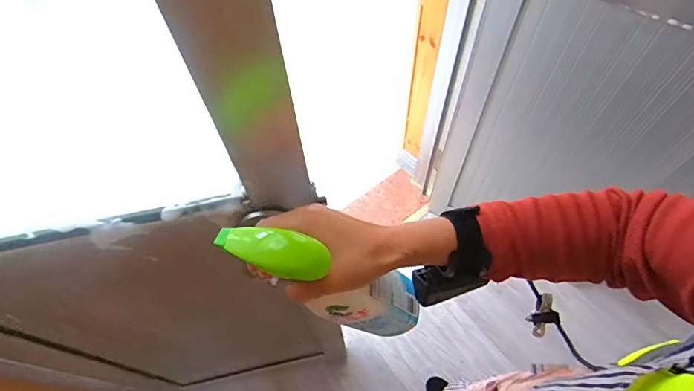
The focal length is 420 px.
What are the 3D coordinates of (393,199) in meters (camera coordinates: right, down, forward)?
(0.172, 0.015, 1.539)

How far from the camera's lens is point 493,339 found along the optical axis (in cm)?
127.5

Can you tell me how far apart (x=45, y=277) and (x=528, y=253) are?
1.735ft

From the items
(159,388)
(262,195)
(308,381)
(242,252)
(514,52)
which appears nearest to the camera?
(242,252)

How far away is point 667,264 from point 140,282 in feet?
1.94

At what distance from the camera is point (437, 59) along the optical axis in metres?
1.11

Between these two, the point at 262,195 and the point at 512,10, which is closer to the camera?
the point at 262,195

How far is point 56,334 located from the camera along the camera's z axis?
25.64 inches

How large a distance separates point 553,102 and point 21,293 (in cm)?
105.9

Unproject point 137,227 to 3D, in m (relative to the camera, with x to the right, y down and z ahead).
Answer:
(-0.217, 0.033, 0.431)

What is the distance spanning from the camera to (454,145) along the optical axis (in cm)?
126.7

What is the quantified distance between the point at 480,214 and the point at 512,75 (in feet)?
2.47

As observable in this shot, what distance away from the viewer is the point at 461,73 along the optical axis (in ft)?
3.48

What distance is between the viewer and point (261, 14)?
0.25m

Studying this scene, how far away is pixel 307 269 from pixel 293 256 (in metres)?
0.01

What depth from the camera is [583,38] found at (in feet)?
2.57

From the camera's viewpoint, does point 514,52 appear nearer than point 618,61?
No

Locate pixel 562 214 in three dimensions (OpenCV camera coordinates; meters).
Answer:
(0.175, 0.015, 0.338)

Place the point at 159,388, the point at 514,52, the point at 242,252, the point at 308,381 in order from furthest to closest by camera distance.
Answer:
1. the point at 308,381
2. the point at 159,388
3. the point at 514,52
4. the point at 242,252

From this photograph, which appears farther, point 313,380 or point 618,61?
point 313,380

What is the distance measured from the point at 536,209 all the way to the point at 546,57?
0.68 meters

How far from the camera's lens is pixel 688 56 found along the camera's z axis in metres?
0.69

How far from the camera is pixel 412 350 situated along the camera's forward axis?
1.29 m
